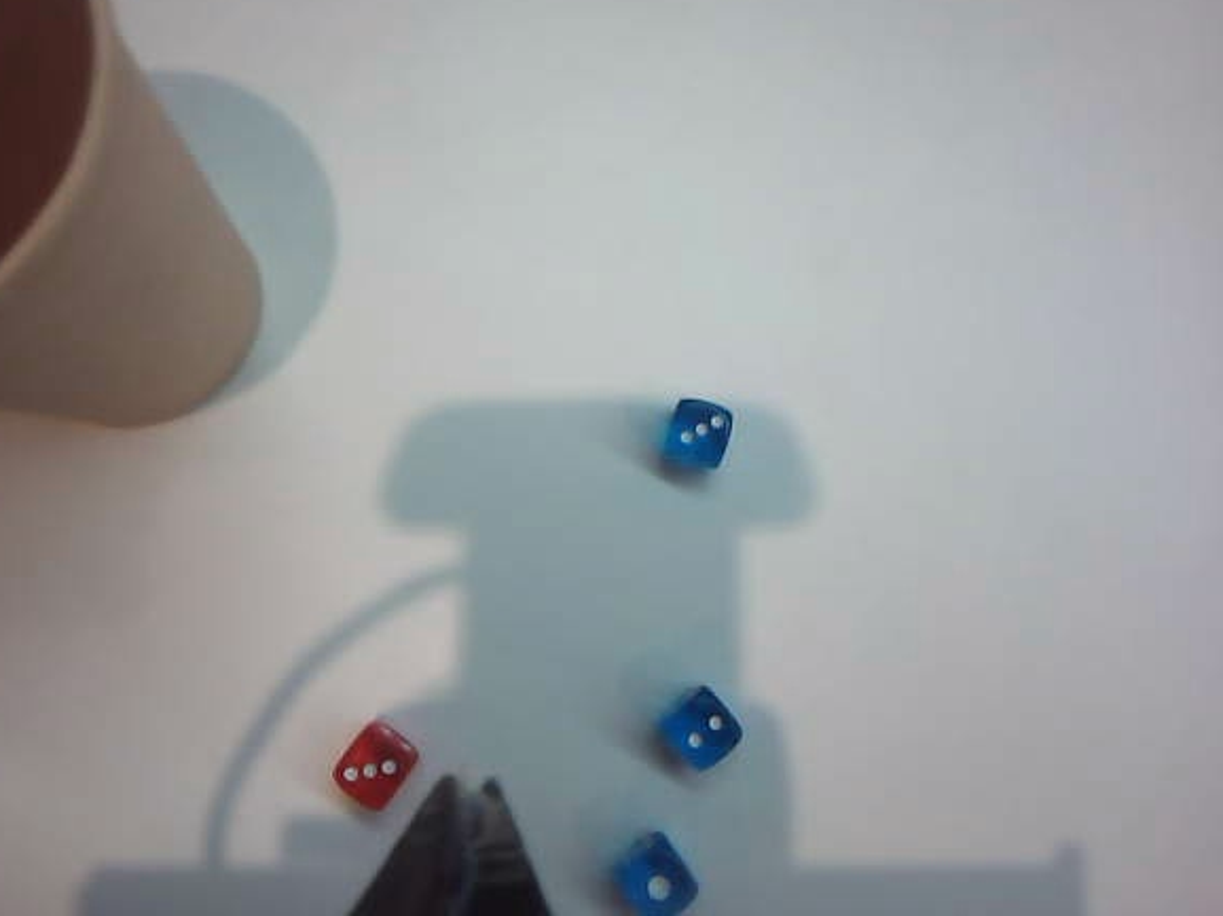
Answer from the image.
Input: The red dice at (x=379, y=758) — how wide is it in reality?
Output: 1.2cm
Input: distance the tan paper cup at (x=64, y=271) and the red dice at (x=379, y=758)
Output: 10.8cm
Input: Say the depth of the red dice at (x=379, y=758).
Output: 18.4cm
